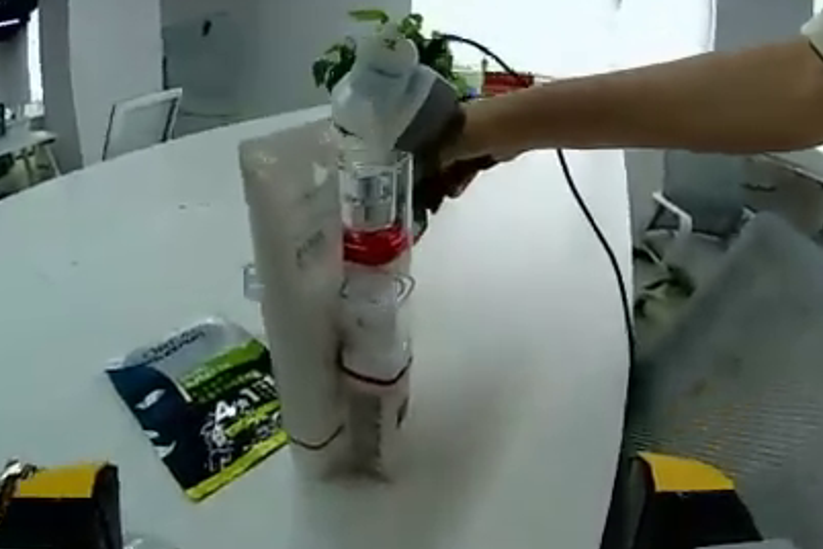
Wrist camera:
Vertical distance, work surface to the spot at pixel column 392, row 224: 0.132 metres
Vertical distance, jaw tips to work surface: 0.111 metres
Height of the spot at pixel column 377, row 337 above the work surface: 0.102 metres
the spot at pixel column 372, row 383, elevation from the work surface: 0.080 metres
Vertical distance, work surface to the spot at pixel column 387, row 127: 0.167 metres
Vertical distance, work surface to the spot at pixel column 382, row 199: 0.146 metres
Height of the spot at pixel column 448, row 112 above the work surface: 0.177 metres
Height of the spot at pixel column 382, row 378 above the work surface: 0.083 metres
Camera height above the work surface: 0.214 metres
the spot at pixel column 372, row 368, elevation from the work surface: 0.088 metres
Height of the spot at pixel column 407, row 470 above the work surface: 0.000 metres
